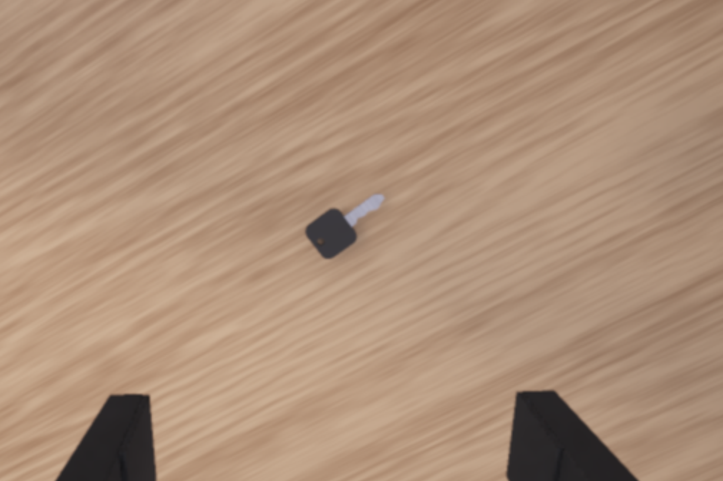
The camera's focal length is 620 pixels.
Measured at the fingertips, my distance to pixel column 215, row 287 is 21.9 centimetres.
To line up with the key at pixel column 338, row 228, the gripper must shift right.
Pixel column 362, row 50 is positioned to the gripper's right.
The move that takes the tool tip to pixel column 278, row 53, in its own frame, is 1.4 centimetres to the left, 8.6 centimetres up and 20.9 centimetres forward.
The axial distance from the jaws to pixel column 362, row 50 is 20.7 centimetres.
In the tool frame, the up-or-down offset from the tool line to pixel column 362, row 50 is 8.7 centimetres up.
